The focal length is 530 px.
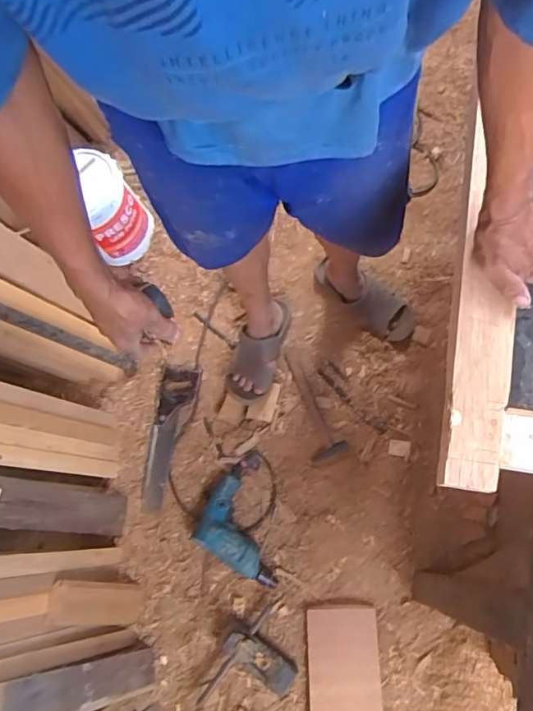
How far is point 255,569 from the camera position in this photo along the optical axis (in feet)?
3.573

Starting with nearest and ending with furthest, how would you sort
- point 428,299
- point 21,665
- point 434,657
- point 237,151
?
point 237,151 → point 21,665 → point 434,657 → point 428,299

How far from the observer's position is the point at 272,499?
3.856ft

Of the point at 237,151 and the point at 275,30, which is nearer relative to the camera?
the point at 275,30

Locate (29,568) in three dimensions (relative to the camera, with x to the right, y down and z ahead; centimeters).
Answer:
(-40.7, 37.1, 91.3)

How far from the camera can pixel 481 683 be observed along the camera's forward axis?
0.945 m

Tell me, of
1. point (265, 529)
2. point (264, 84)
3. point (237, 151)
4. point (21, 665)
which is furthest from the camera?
point (265, 529)

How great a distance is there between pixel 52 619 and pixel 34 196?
75.8 centimetres

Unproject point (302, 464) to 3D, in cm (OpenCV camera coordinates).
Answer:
(8.6, 25.8, 120.4)

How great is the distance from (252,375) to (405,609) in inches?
24.10

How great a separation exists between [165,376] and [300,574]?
0.553m

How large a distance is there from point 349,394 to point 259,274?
14.17 inches

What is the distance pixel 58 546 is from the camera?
1139 mm

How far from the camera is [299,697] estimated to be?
1.020 m

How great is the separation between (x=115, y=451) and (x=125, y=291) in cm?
64.9

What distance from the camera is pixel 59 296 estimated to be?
1.189 m

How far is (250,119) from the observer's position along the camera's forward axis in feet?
1.823

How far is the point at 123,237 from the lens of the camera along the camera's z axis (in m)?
1.287

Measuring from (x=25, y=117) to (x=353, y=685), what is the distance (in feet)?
3.558

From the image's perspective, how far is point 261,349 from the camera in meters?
1.224

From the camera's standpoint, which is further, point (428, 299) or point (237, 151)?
point (428, 299)

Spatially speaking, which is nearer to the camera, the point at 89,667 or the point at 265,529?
the point at 89,667

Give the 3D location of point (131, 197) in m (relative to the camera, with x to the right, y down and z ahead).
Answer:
(-0.304, -0.354, 1.302)
